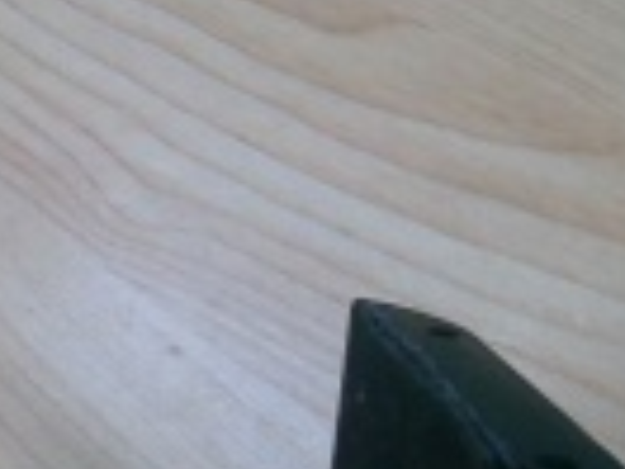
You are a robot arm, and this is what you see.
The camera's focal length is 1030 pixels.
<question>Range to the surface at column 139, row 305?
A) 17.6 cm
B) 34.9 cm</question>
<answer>A</answer>
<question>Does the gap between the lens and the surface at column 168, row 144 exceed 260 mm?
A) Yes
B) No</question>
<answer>B</answer>
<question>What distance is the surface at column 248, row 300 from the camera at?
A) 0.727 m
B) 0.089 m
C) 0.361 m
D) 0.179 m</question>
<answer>D</answer>
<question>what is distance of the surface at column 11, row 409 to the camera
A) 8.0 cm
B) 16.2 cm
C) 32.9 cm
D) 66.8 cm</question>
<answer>B</answer>
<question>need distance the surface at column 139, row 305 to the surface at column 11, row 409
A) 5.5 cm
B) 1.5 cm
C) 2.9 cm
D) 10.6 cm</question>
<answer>C</answer>
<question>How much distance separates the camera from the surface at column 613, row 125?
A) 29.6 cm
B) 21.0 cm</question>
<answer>B</answer>
